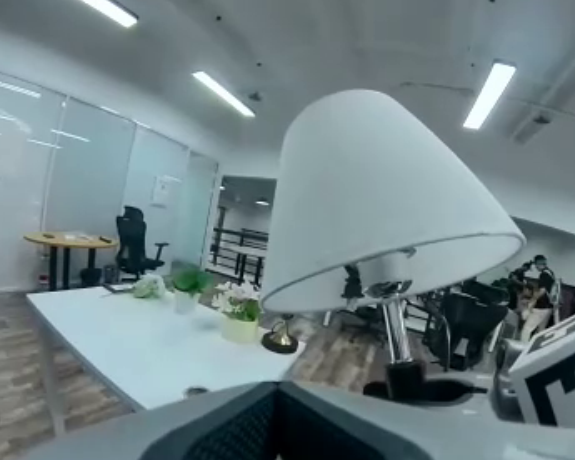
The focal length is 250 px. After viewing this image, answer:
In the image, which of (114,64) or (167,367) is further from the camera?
(114,64)

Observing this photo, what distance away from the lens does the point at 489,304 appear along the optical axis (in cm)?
166.2

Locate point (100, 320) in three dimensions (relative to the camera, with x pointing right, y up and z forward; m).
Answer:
(-0.603, -0.284, 0.659)

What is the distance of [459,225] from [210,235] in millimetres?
5040

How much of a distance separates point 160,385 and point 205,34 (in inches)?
157.24

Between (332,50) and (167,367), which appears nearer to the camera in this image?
(167,367)

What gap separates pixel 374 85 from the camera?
3530 millimetres

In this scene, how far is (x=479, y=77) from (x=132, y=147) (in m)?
4.788

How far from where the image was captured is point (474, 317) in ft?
5.642

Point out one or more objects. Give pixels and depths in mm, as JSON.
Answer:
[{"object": "shade", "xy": [379, 204], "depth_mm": 124}]

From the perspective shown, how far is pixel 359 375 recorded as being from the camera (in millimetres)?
2024

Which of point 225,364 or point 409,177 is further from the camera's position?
point 225,364

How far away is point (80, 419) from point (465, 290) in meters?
2.804

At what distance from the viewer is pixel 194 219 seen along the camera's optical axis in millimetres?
4598

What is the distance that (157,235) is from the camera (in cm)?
384.9

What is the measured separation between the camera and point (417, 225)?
112mm

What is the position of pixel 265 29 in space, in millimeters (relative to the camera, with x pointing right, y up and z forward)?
(-248, 2631, 2853)

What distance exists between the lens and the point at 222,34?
9.663 feet
